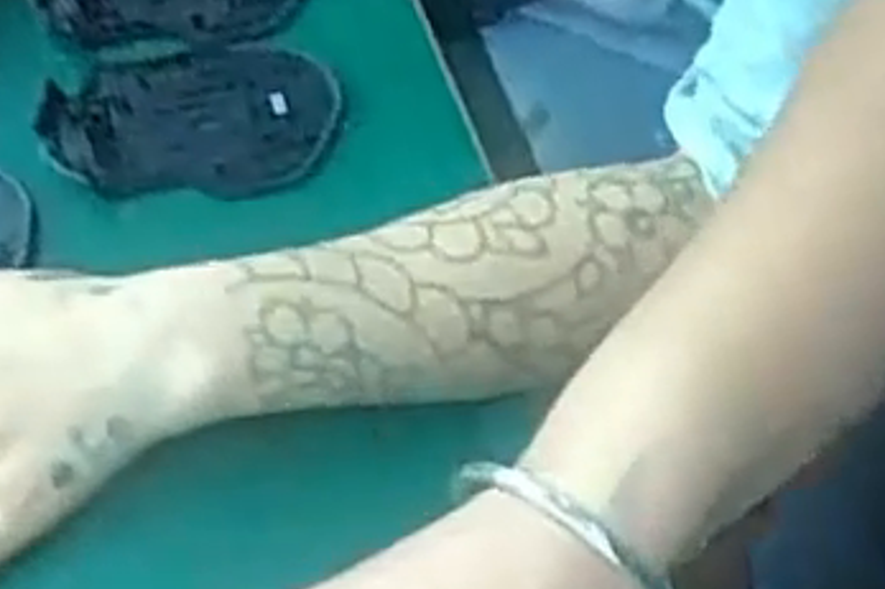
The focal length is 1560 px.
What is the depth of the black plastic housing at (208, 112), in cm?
62.7
